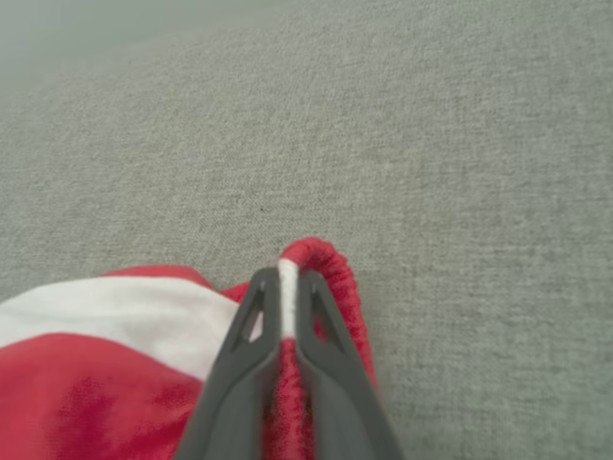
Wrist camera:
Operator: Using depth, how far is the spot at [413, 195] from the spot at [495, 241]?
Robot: 27mm
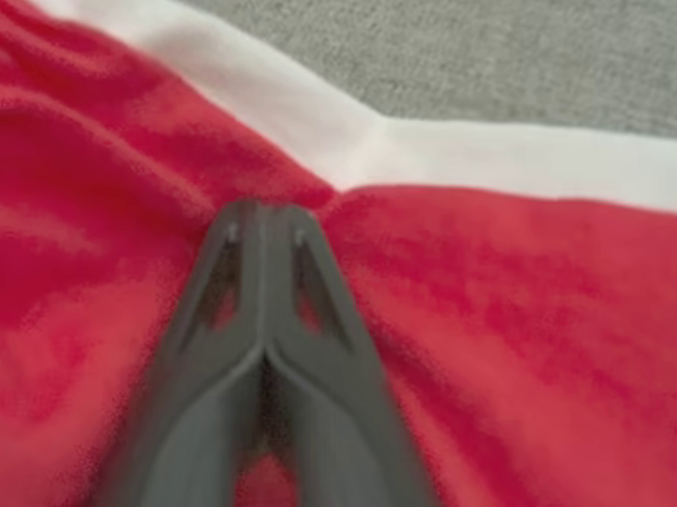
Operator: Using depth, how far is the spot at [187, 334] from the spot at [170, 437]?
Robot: 14mm
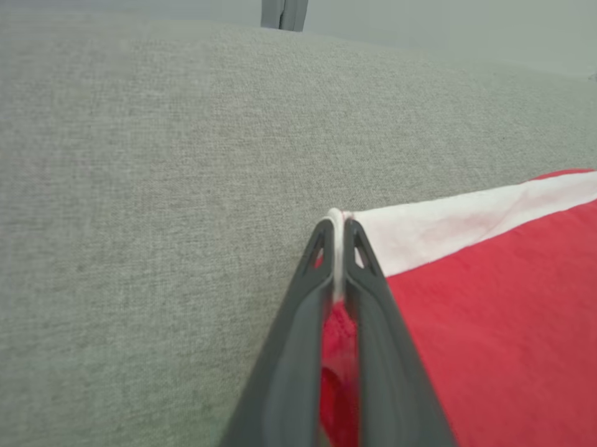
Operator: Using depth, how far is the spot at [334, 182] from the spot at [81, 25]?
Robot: 198mm
